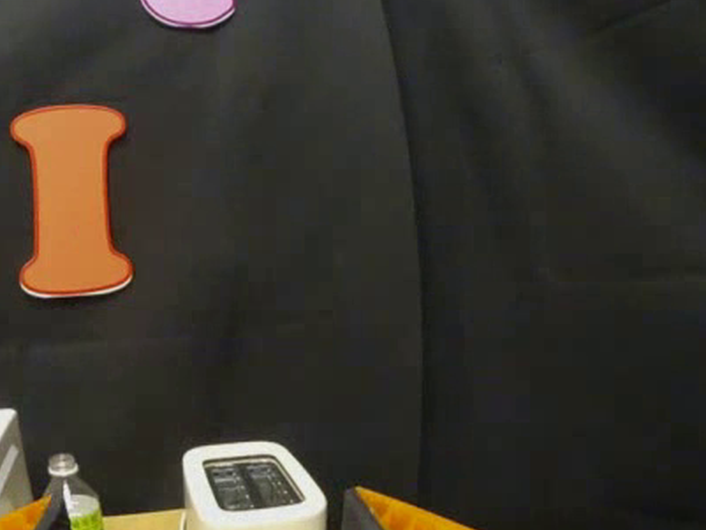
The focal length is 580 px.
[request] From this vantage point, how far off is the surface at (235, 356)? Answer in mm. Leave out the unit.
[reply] 842
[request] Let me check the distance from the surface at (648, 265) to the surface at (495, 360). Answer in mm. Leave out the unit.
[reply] 314
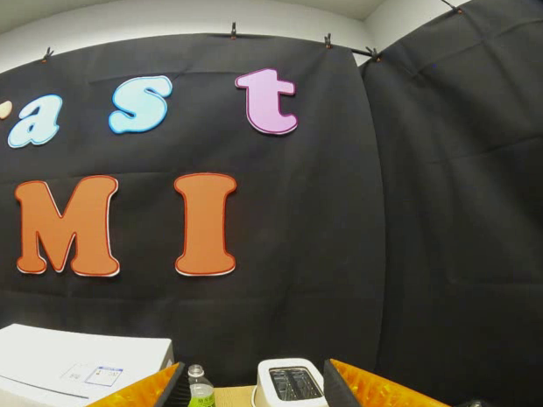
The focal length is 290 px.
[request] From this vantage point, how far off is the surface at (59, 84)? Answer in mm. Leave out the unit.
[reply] 713
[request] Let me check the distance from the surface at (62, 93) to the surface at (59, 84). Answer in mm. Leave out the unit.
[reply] 60
